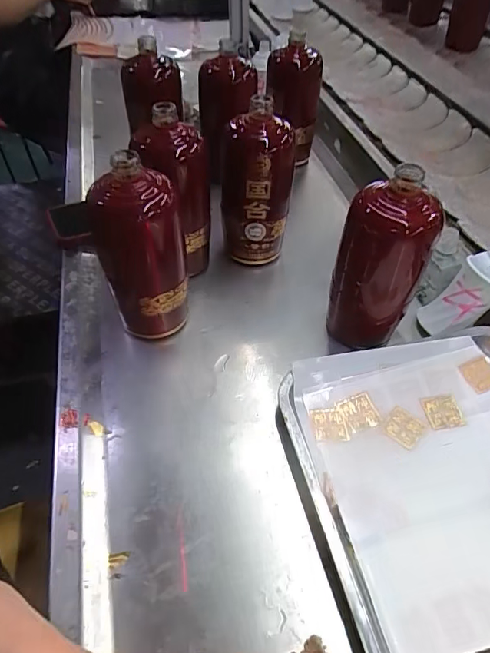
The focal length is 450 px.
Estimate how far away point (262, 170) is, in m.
0.51
